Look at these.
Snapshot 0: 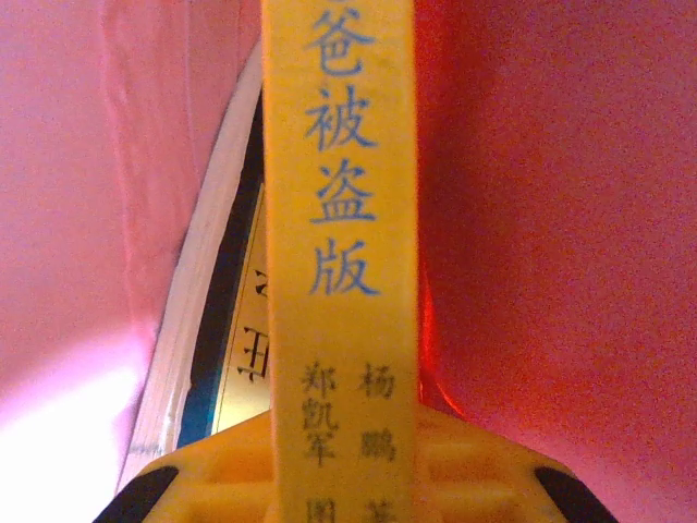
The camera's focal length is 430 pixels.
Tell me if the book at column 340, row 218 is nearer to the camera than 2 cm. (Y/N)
N

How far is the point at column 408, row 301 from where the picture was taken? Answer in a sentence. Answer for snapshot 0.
Its depth is about 5 cm.

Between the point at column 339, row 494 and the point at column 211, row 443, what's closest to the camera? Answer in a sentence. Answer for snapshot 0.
It's the point at column 339, row 494.

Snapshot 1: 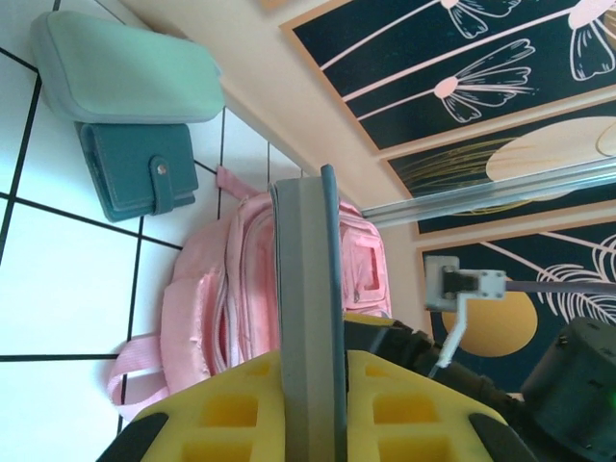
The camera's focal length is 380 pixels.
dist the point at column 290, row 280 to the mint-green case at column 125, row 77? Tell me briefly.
Estimated: 29 cm.

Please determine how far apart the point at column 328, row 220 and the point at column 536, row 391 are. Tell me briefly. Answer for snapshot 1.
About 23 cm apart.

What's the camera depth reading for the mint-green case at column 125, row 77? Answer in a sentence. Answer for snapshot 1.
I'd estimate 29 cm.

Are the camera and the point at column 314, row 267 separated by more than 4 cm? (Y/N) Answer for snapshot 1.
Y

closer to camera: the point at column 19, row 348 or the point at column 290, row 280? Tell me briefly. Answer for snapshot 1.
Closer: the point at column 290, row 280

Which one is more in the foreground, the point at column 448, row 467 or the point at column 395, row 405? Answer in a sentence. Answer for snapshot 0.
That's the point at column 395, row 405.

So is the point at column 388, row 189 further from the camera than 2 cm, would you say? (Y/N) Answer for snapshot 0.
Y

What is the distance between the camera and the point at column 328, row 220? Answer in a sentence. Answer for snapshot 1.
It's 7 cm away.

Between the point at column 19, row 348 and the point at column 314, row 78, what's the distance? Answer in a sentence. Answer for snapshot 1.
It comes to 42 cm.

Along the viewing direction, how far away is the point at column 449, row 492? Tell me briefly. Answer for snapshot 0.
6 cm.

